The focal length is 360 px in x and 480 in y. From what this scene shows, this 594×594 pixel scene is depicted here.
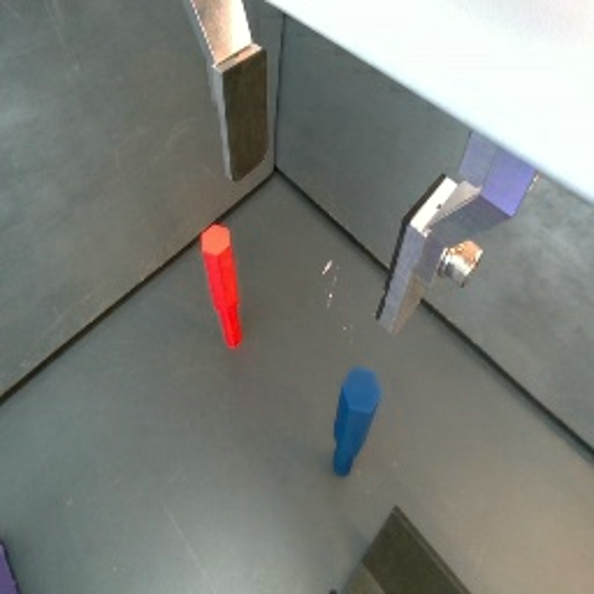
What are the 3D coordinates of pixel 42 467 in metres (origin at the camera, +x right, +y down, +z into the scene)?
(-0.195, 0.099, 0.283)

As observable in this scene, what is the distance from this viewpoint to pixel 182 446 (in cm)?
29.2

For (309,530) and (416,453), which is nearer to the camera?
(309,530)

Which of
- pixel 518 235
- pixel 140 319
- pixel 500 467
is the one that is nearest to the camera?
pixel 500 467

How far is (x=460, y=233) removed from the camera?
0.10 m

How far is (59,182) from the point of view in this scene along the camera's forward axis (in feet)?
1.04

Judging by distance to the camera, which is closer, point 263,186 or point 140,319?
point 140,319

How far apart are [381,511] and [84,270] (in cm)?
29.9

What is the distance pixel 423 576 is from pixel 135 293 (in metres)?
0.31

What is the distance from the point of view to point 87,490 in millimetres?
276

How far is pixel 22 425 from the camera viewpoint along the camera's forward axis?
0.30 metres

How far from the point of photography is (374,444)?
293 millimetres

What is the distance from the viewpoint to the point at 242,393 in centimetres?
31.3

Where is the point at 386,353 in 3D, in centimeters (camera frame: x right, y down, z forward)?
(8.8, 3.7, 33.1)

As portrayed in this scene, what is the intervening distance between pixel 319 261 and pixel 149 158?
186mm

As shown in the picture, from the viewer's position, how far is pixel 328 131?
39.5 cm

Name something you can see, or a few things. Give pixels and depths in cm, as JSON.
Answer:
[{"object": "red peg", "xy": [223, 286], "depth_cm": 27.4}]

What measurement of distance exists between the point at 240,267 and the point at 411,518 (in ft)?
0.76
